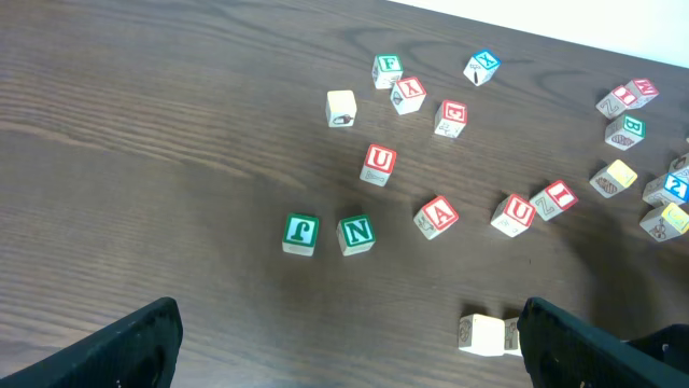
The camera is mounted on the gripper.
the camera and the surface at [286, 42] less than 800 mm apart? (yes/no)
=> yes
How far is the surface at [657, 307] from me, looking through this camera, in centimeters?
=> approx. 37.7 cm
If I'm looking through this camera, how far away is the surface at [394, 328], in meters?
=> approx. 0.332 m
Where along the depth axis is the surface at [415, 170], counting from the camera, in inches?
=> approx. 16.2 in
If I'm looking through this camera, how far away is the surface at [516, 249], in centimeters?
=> approx. 38.5 cm
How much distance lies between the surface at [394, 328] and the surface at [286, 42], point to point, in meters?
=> approx. 0.385 m
